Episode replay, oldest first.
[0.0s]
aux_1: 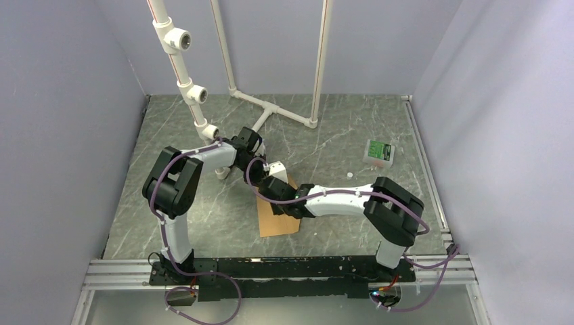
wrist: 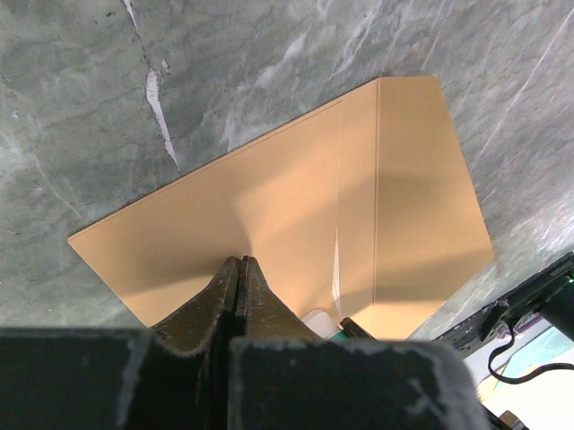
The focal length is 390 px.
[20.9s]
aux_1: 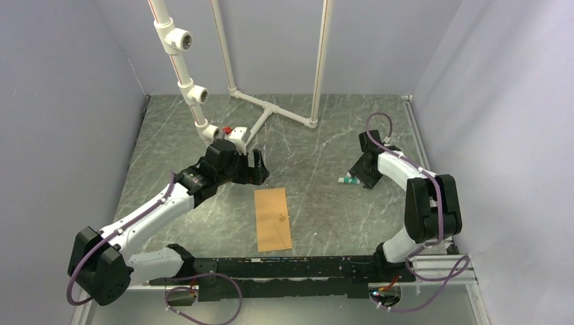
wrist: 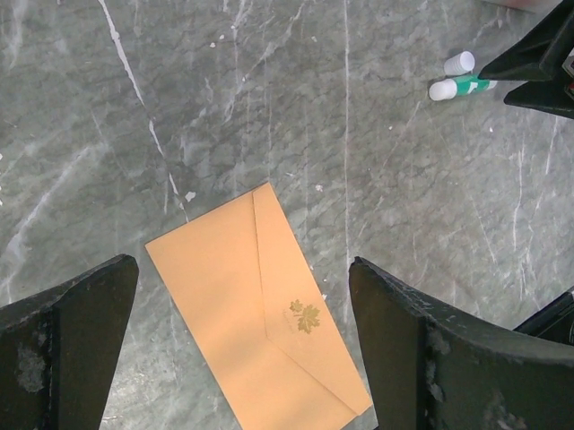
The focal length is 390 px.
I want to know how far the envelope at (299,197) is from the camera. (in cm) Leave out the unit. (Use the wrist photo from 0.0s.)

14.6

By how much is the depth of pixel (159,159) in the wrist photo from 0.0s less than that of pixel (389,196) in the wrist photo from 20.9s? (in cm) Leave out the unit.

26.5

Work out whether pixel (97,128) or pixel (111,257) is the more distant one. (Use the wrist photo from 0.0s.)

pixel (111,257)

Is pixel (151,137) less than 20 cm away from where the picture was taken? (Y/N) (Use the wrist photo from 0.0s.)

Y.

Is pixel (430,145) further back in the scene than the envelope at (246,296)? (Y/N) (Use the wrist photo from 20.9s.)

Y.

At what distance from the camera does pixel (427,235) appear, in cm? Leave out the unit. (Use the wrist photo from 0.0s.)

19.1

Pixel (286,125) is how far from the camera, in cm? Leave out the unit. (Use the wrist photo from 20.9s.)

32.9

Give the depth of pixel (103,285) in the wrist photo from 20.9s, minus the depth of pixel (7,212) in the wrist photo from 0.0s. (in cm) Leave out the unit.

2.1

